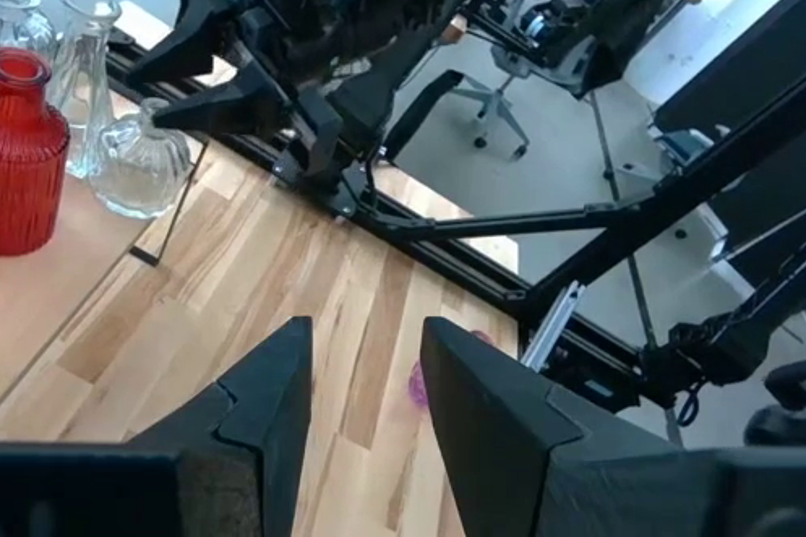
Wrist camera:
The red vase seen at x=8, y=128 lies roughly 27 cm from the fingertips.
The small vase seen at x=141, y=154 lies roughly 34 cm from the fingertips.
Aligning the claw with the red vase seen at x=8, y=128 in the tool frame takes 18 cm to the left and 2 cm up.
